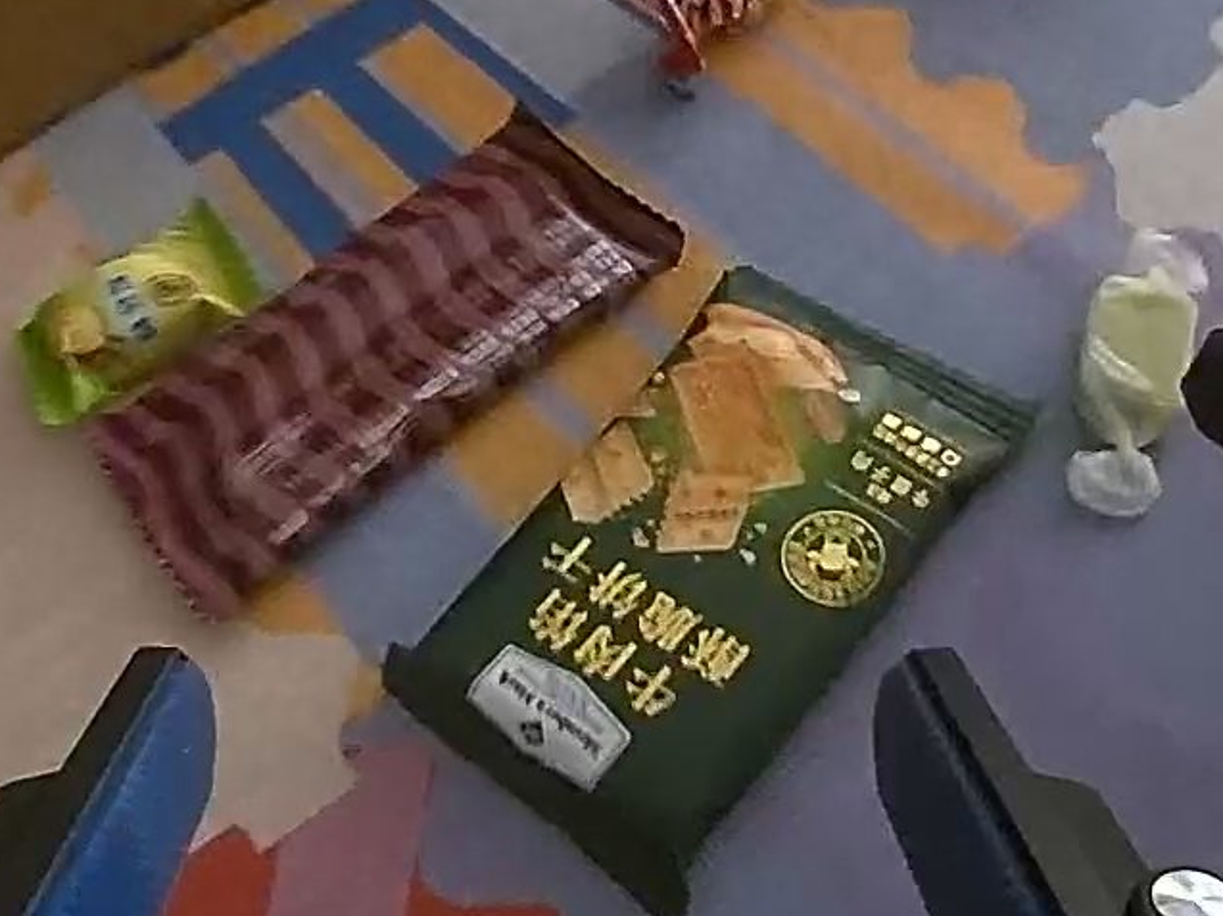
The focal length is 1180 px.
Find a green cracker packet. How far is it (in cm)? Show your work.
Location: (713, 554)
Endpoints: (573, 465), (846, 664)
Size in the image = √((846 − 573)² + (664 − 465)²) = 338 px
Real size ≈ 4.6 cm
Distance = focal length × real size ÷ size in the image = 1180 × 4.6 ÷ 338 = 16.1 cm
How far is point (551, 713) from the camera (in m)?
0.142
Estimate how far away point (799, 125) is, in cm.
20.4
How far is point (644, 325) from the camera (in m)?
0.186
